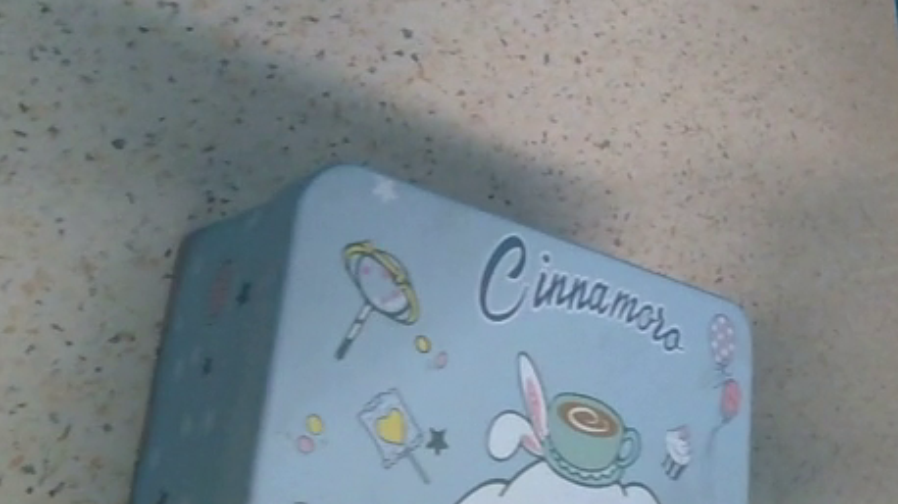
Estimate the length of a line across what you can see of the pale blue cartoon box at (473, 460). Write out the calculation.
Real size ≈ 18.1 cm
Edges: (141, 453), (747, 466)
Size in pixels = sqrt((747 - 141)^2 + (466 - 453)^2) = 606 px
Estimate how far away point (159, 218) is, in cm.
20.7
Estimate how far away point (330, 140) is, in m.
0.25
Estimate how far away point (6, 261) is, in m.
0.18
